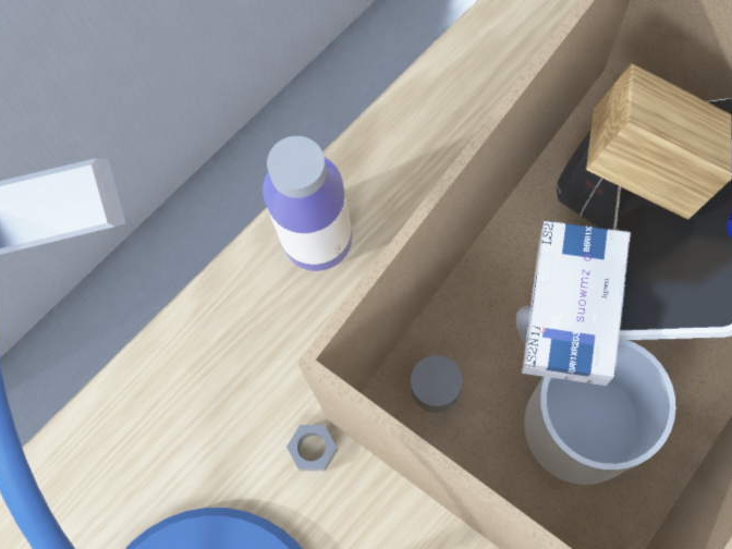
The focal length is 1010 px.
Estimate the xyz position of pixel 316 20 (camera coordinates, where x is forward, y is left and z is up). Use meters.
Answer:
(1.344, 0.065, 0.337)

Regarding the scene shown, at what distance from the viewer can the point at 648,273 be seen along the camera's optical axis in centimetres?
52.3

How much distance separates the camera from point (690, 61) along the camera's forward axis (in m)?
0.599

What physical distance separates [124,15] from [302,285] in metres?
0.503

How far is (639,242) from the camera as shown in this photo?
21.11 inches

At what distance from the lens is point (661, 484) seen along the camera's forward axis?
0.590 meters

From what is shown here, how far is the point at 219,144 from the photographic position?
4.518 feet

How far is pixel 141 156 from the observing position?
123.6cm

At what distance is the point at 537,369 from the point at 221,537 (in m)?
0.212

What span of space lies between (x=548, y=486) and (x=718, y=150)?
22.0cm

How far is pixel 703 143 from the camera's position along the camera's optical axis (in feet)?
1.630

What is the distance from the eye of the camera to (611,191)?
0.584 metres

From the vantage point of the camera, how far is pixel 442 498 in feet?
1.806

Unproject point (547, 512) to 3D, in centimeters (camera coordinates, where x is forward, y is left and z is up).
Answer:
(58.9, -10.6, -13.9)

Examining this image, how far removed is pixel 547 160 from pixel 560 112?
0.042 meters

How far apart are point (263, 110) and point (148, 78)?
28.7cm

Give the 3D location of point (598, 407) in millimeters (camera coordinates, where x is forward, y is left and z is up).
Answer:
(597, -138, -79)
